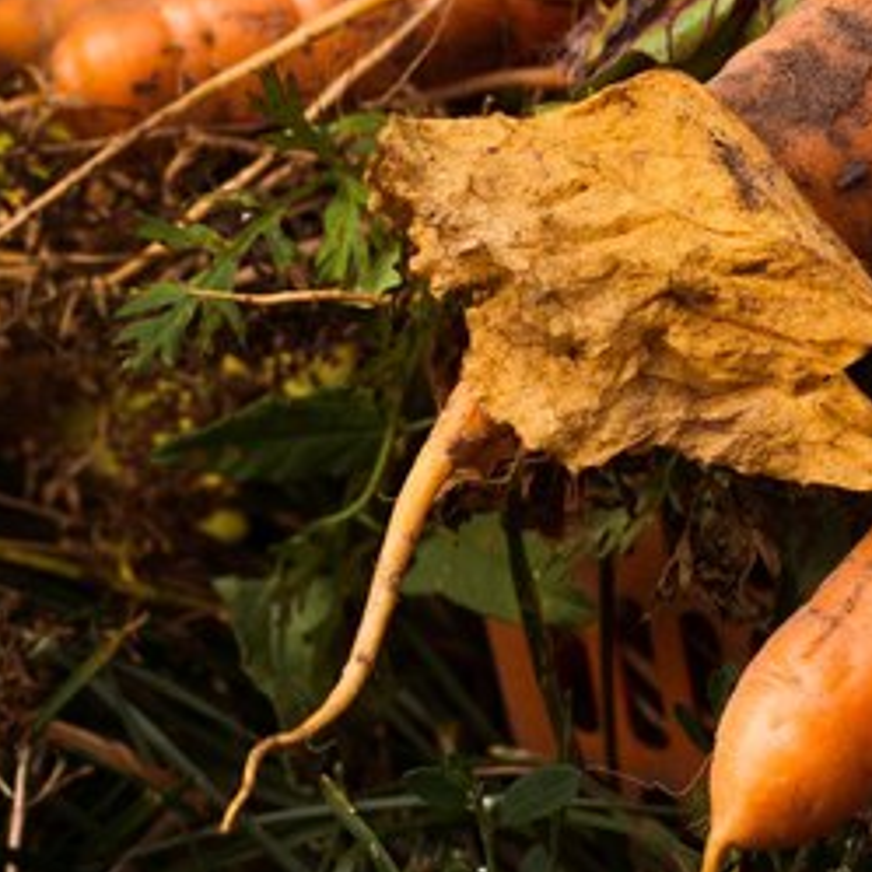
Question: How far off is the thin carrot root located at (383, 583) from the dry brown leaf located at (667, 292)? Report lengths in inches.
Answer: 2.5 inches.

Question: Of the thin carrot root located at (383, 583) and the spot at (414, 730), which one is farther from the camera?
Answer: The spot at (414, 730).

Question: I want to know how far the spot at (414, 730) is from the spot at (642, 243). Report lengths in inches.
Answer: 8.3 inches.

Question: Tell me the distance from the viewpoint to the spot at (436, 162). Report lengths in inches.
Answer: 23.5 inches.

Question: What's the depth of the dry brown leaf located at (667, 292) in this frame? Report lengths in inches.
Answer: 23.0 inches.

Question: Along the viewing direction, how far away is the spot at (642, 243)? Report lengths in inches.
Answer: 23.1 inches.

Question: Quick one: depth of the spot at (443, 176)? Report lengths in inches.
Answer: 23.4 inches.

